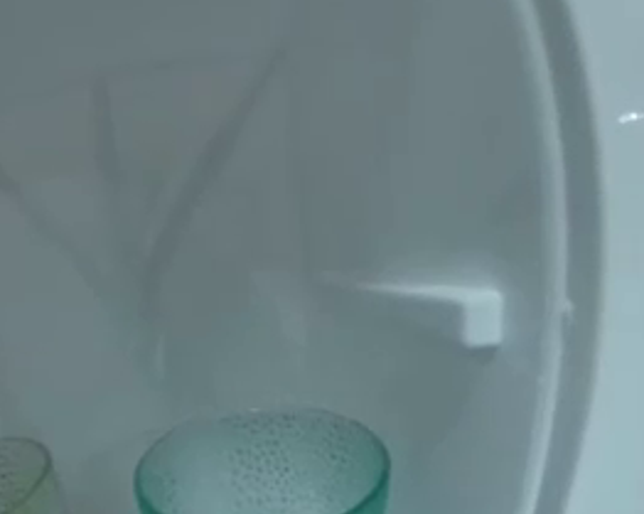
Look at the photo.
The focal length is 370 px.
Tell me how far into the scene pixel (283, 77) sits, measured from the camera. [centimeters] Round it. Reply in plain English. The distance between the lens and pixel (283, 77) is 21 cm.
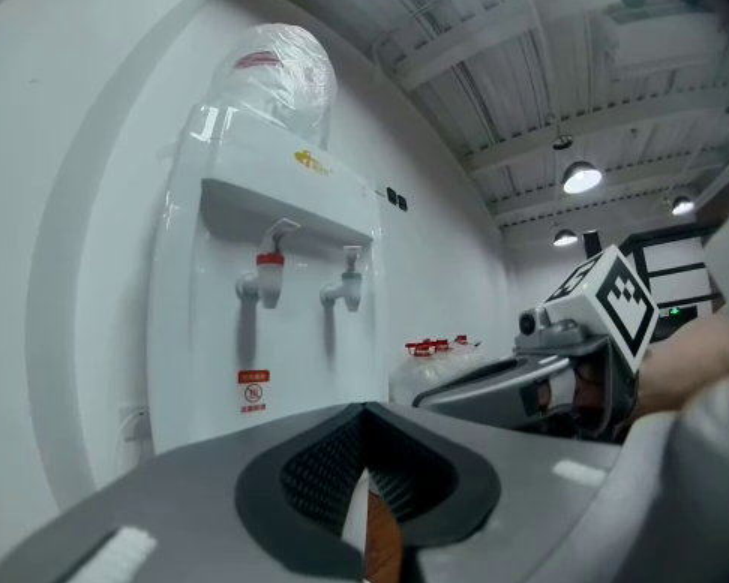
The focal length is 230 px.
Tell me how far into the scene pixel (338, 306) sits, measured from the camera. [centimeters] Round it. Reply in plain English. The distance between the lens and pixel (338, 306) is 32 cm.
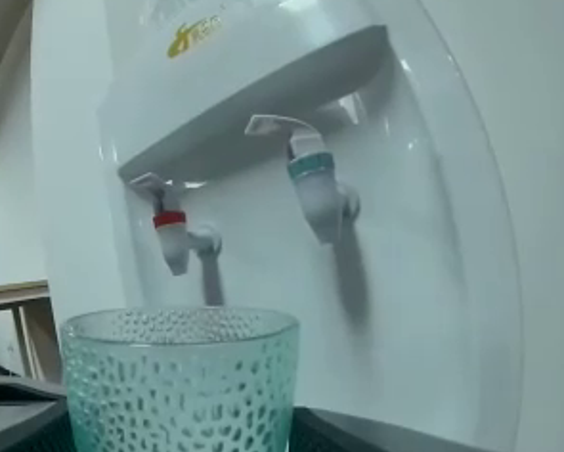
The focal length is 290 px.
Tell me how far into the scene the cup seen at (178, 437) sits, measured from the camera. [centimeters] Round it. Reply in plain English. The distance between the lens and the cup seen at (178, 437) is 5 cm.
